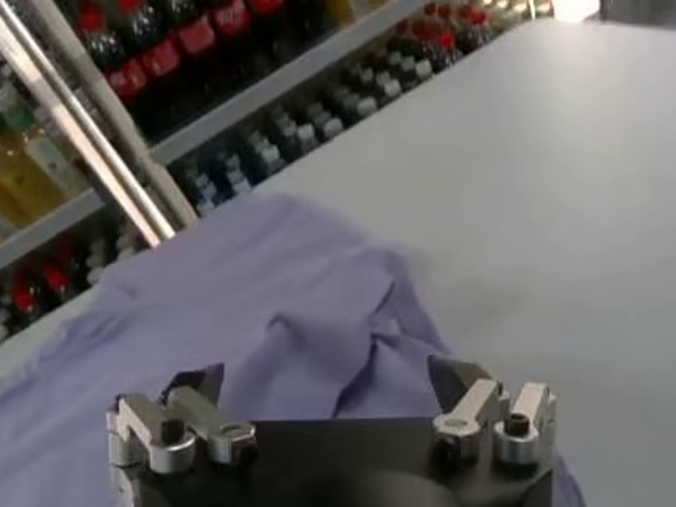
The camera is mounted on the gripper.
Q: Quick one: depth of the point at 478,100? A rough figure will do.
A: It's roughly 16in from the lens.
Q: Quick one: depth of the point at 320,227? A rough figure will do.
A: It's roughly 15in from the lens.
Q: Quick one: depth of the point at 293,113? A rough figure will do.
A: It's roughly 45in from the lens.
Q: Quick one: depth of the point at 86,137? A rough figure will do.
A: It's roughly 31in from the lens.
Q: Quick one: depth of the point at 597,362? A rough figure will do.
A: It's roughly 9in from the lens.
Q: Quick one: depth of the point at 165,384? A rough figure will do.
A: It's roughly 12in from the lens.
